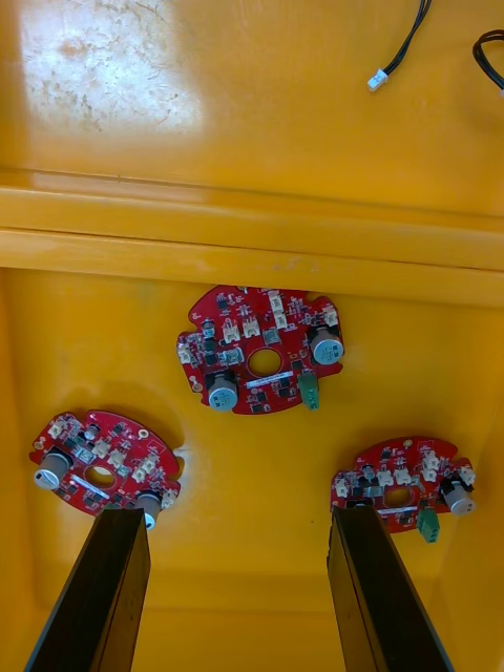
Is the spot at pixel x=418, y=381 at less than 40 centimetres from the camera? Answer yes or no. yes
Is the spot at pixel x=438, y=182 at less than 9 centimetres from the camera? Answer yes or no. no
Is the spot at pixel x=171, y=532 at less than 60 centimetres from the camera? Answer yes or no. yes
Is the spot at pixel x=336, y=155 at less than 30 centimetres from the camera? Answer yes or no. yes
